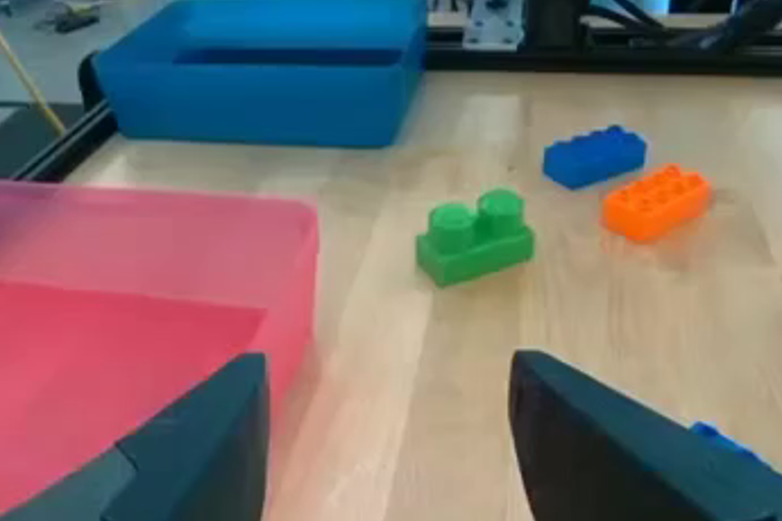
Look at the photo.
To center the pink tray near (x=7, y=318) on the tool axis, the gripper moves 19.7 centimeters to the left and 11.9 centimeters down.
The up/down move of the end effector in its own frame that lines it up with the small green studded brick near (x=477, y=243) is 7.5 centimeters down.
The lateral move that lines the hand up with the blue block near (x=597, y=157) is 17.4 centimeters to the right.
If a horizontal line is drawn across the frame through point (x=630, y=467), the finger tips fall above it.
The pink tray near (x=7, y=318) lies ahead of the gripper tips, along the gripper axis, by 29.9 centimeters.
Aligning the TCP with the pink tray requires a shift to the left.
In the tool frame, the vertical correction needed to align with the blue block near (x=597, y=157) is 4.2 centimeters down.
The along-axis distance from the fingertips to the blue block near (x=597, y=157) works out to 39.8 centimeters.
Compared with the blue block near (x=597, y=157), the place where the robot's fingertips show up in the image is lower.
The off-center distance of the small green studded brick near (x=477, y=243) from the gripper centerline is 7.7 centimeters to the right.
